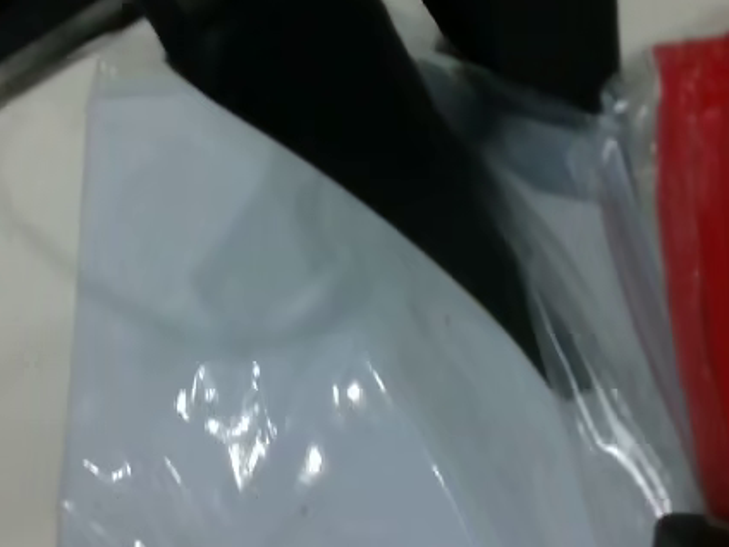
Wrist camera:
**Question:** Compared with pixel (365,540), is pixel (91,78) farther from the camera? Write 1 for yes and 0 for no.
**Answer:** 1

**Question:** Compute the depth of pixel (38,253) in camera coordinates. (in millimeters)
**Answer:** 323 mm

**Question:** Which lies at the greater depth: pixel (181,301) or pixel (526,480)?
**Answer:** pixel (181,301)

**Question:** At what distance from the camera does pixel (437,429) appear (millimeters)?
**Answer:** 276 mm

**Question:** Please tell me the depth of pixel (243,540) as seen from the camera. (in millimeters)
**Answer:** 284 mm

**Question:** Distance of pixel (181,301) relative to pixel (526,480) (millimeters)?
**Answer:** 113 mm

